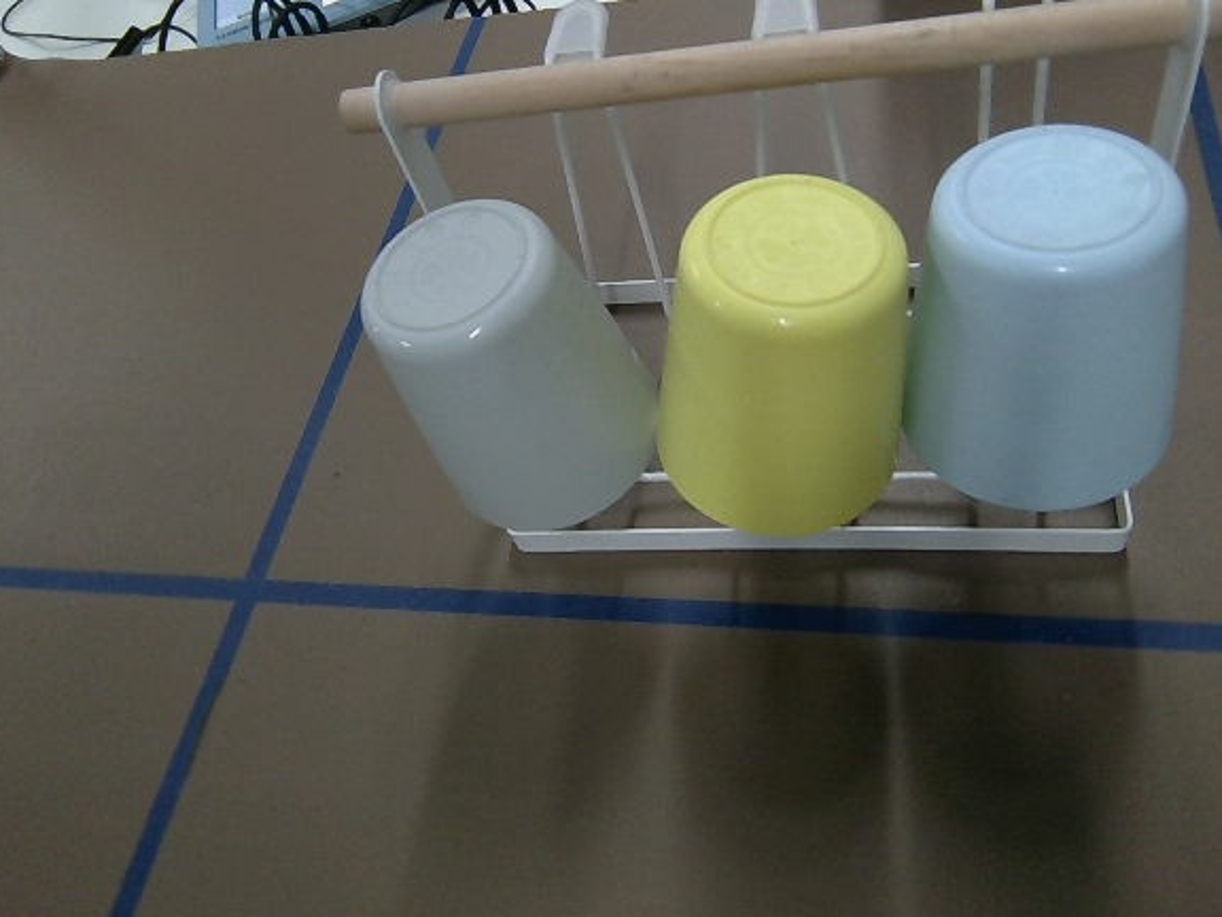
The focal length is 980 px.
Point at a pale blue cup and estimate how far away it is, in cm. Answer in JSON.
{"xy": [1051, 291], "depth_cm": 22.9}
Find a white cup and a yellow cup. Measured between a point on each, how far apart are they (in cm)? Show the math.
White cup: at (529, 395), depth: about 26.4 cm
Yellow cup: at (783, 374), depth: about 24.6 cm
Offset across the image: about 6.6 cm
Depth offset = 26.4 - 24.6 = 1.8 cm
Distance = sqrt(offset across the image^2 + depth offset^2) = sqrt(6.6^2 + 1.8^2) = 6.8 cm
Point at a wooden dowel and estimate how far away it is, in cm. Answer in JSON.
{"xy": [1155, 15], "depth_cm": 24.3}
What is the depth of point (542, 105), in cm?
28.6
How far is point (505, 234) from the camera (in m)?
0.27
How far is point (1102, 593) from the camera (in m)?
0.34
